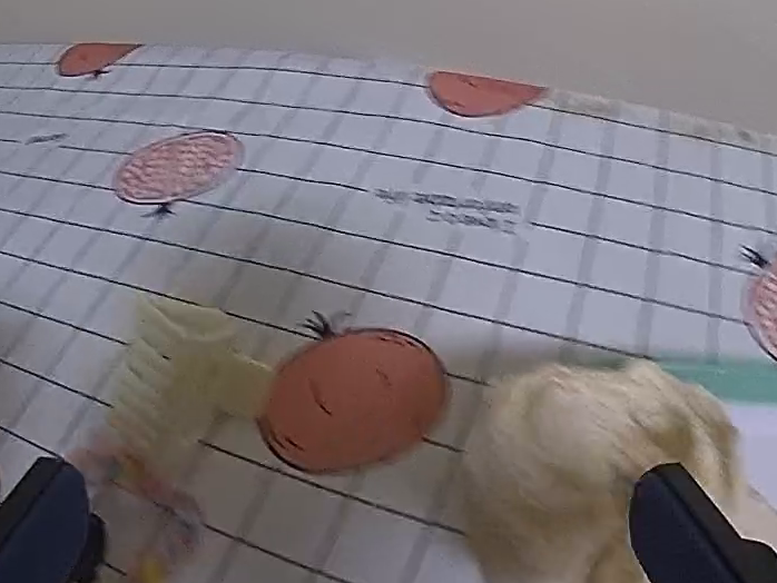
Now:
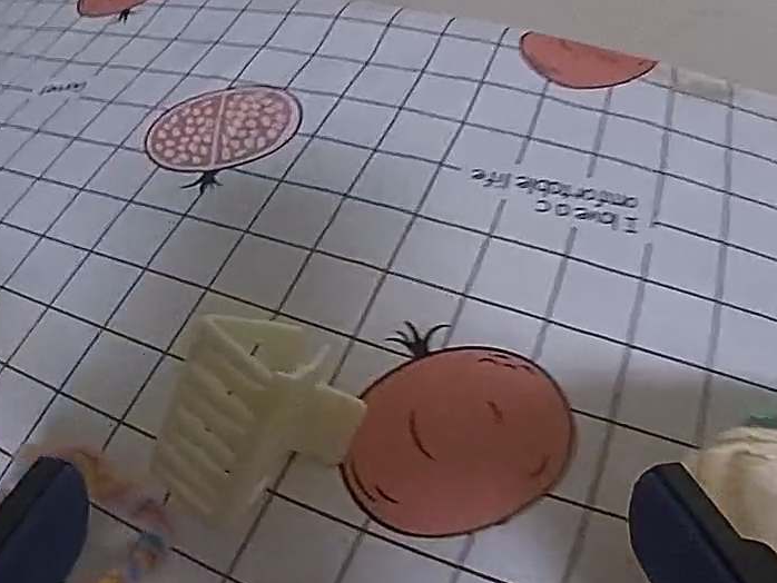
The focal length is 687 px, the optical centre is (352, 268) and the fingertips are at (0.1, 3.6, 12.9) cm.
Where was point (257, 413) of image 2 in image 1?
[185, 373]
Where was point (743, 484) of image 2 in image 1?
[549, 409]
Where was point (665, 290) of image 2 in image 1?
[535, 278]
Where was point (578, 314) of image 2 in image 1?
[458, 300]
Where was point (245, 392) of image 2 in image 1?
[176, 357]
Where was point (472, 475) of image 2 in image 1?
[362, 426]
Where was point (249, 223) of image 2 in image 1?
[196, 242]
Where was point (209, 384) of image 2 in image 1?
[149, 353]
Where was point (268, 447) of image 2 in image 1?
[197, 404]
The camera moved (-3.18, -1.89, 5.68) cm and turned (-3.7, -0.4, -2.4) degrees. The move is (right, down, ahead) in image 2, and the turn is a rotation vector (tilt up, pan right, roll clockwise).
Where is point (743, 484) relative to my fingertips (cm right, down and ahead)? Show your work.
Same point in image 1: (549, 409)
Lens distortion: too large to triangulate
Depth ≈ 12.3 cm
Right of the camera ≈ 8.3 cm
Down from the camera ≈ 4.6 cm
Offset = (right, down, depth) − fingertips = (8.3, 4.6, 12.3) − (0.1, 3.6, 12.9) = (8.2, 1.0, -0.6) cm
Would the fingertips close on that exact spot? no
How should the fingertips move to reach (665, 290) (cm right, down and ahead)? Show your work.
Same point in image 1: (535, 278)
Lens distortion: too large to triangulate
Depth ≈ 22.4 cm
Right of the camera ≈ 11.0 cm
Down from the camera ≈ 0.8 cm
Offset = (right, down, depth) − fingertips = (11.0, 0.8, 22.4) − (0.1, 3.6, 12.9) = (10.9, -2.8, 9.5) cm
Would the fingertips close on that exact spot? no
